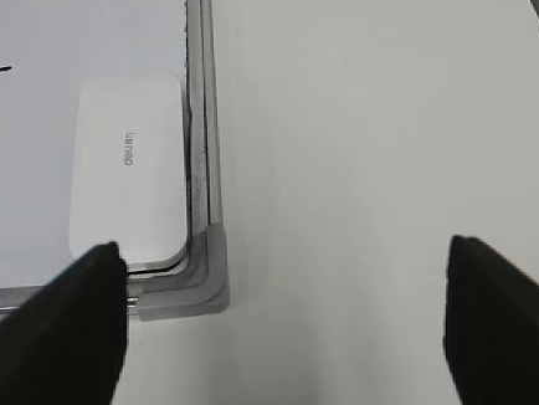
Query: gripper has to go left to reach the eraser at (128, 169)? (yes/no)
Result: Yes.
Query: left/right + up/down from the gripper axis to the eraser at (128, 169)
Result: 82 millimetres to the left and 73 millimetres down.
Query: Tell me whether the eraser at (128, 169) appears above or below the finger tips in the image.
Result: Above.
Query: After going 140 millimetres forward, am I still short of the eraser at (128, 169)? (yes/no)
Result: Yes.
